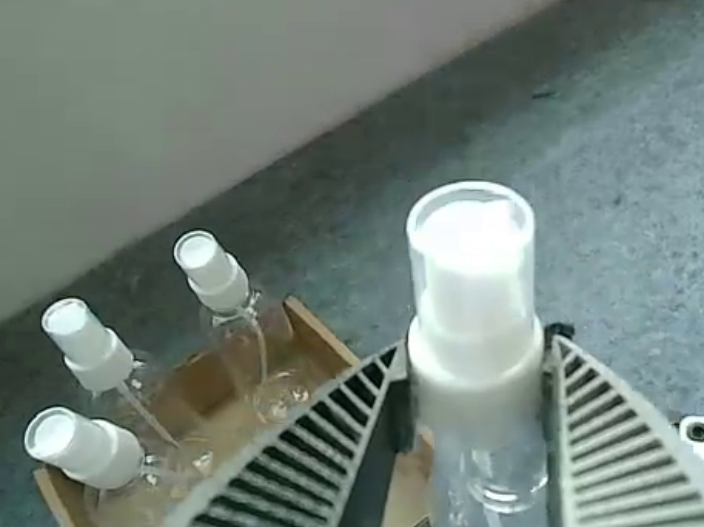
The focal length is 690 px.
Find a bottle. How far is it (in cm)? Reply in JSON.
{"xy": [247, 325], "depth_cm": 33.1}
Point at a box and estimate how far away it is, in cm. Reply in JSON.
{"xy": [327, 356], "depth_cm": 38.8}
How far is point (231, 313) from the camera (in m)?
0.317
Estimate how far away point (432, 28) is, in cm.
59.6
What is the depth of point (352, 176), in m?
0.534
